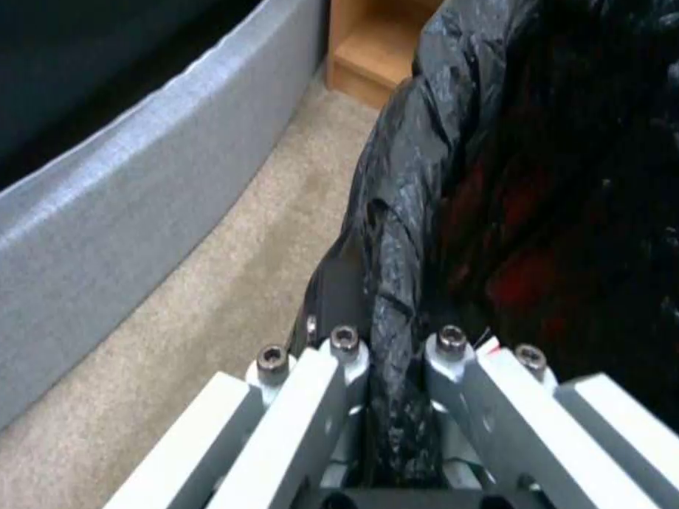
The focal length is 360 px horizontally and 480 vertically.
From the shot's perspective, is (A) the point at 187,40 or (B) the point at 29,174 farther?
(A) the point at 187,40

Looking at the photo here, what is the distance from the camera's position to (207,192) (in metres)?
0.54

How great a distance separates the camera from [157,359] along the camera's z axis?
475 mm

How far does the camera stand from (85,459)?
1.349 ft

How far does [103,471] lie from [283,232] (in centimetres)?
33.5

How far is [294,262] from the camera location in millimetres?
571

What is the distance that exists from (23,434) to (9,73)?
0.30 m

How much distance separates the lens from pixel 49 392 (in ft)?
1.45

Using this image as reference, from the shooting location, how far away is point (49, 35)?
333 millimetres

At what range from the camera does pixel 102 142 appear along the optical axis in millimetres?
400

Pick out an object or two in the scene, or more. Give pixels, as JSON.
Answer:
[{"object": "black plastic liner", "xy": [400, 232]}]

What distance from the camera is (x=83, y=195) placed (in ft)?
1.24

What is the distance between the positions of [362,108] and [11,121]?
0.59m

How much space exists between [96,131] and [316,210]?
327 mm

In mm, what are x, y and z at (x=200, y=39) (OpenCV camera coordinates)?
(-189, -220, 488)

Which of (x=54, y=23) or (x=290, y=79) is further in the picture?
(x=290, y=79)

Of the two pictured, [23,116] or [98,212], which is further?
[98,212]

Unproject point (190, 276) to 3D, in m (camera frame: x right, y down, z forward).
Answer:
(-0.222, 0.025, 0.540)
